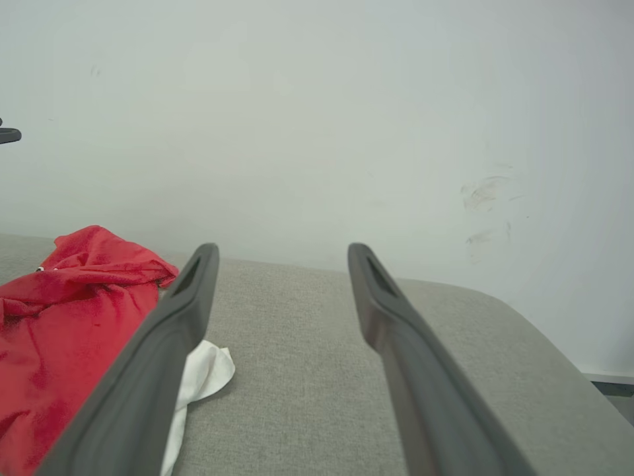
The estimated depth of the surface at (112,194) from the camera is 61cm.
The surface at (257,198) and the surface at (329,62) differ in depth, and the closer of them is the surface at (329,62).
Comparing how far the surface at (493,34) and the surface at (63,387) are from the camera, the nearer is the surface at (63,387).
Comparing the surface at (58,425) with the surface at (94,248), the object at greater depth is the surface at (94,248).
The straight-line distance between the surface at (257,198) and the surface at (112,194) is 30cm.
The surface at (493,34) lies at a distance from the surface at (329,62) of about 27cm.
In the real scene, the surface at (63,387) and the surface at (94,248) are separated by 20cm, point to point.
